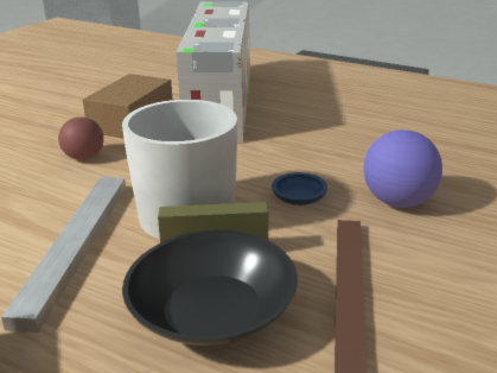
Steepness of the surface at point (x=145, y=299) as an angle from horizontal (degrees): 44
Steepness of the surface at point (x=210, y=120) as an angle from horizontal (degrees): 88
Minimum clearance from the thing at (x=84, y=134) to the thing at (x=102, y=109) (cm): 3.1
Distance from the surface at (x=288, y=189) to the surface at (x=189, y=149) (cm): 13.8
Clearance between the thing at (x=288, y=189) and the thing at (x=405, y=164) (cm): 3.5
